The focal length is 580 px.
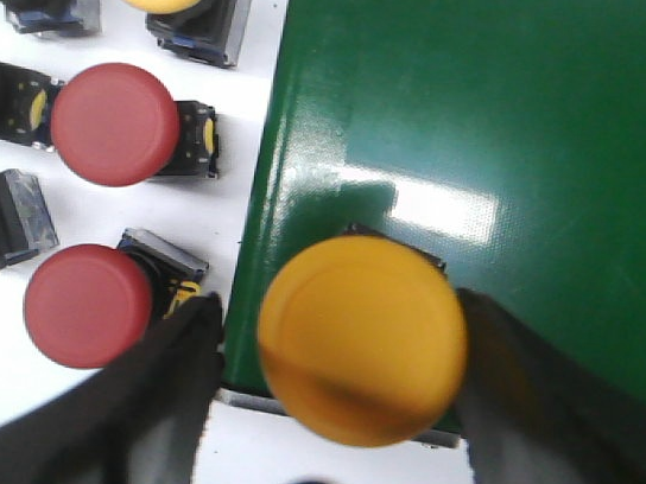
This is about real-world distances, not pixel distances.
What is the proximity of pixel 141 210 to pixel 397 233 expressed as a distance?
0.13 meters

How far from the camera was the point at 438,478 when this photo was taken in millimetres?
257

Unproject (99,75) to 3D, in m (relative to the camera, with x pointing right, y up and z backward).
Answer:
(-0.067, 0.050, -0.174)

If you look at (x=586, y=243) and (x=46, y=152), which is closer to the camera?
(x=586, y=243)

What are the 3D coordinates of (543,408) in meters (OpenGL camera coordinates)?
(0.031, -0.023, -0.084)

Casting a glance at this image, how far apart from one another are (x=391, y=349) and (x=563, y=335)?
0.322ft

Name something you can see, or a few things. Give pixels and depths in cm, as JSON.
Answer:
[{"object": "yellow mushroom-head push button", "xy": [361, 338], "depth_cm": 10.5}]

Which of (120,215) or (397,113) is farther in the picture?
(120,215)

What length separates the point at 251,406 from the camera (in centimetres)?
18.4

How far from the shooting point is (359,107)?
0.18 metres

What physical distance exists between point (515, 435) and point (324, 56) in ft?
0.41

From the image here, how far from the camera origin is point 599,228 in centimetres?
17.9

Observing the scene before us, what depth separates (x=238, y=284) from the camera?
0.19 meters

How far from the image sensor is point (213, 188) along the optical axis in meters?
0.25

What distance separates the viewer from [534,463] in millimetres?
87

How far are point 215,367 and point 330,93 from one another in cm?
9.5

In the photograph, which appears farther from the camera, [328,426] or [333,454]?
[333,454]

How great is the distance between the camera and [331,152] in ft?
0.59
